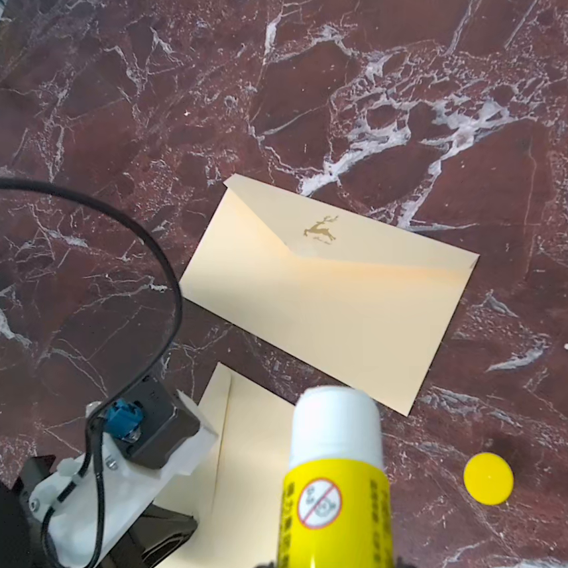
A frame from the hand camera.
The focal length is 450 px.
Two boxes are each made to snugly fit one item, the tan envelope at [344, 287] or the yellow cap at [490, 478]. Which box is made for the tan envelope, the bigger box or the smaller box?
the bigger box
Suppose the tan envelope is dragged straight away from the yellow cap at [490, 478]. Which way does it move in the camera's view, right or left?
left
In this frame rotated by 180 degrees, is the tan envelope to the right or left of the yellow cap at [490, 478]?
right
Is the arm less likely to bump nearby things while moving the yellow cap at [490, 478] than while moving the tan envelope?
yes
